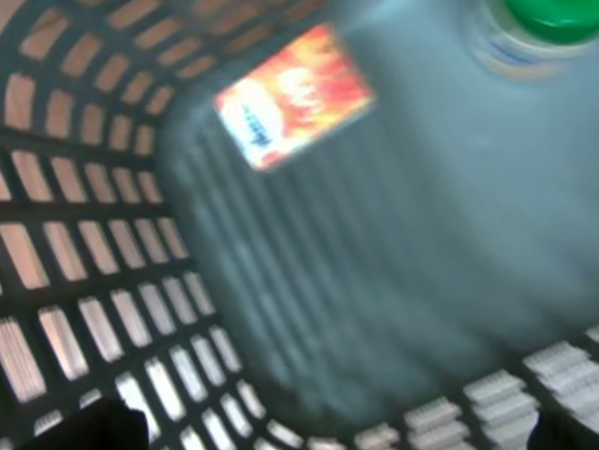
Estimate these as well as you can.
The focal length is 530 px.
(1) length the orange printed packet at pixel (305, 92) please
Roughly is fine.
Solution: 3 inches
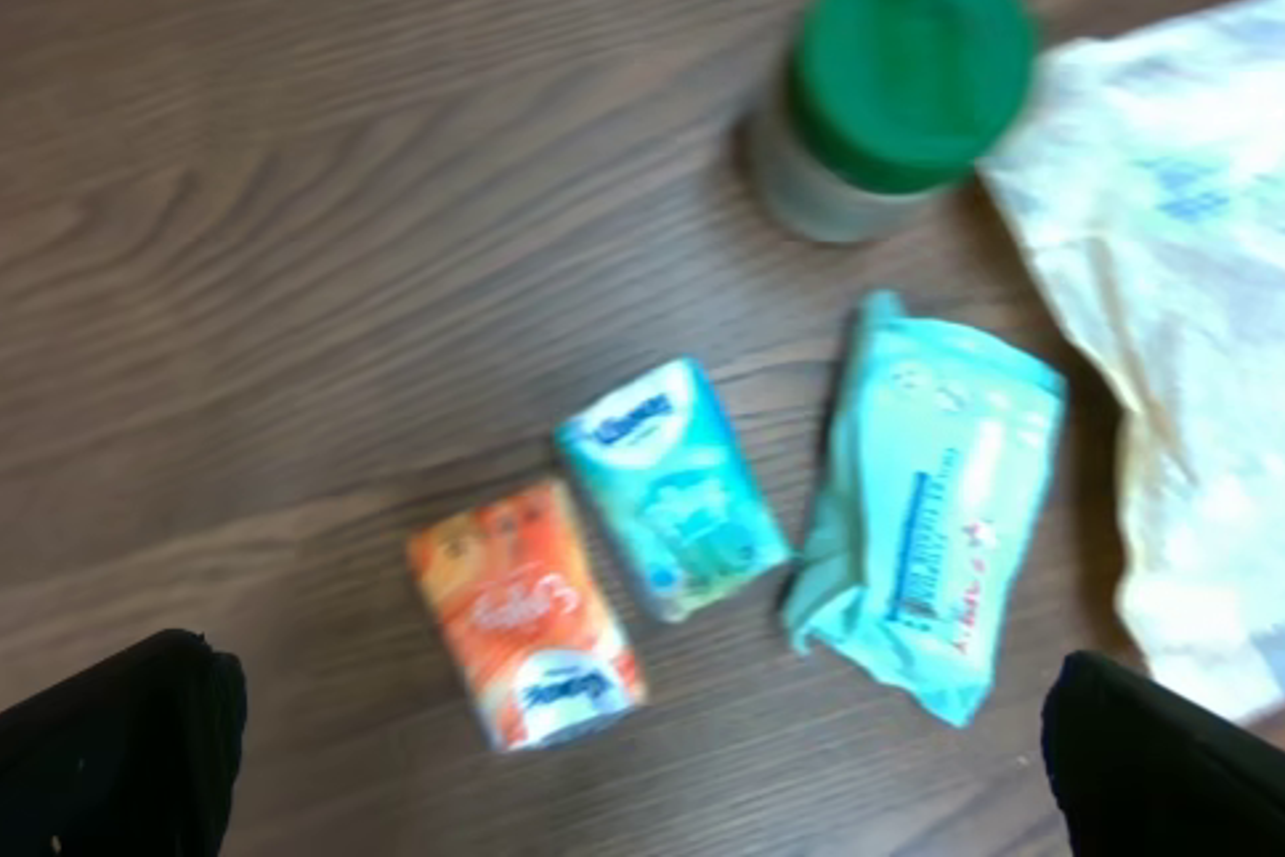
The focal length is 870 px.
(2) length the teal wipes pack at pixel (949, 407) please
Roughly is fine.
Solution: 5 inches
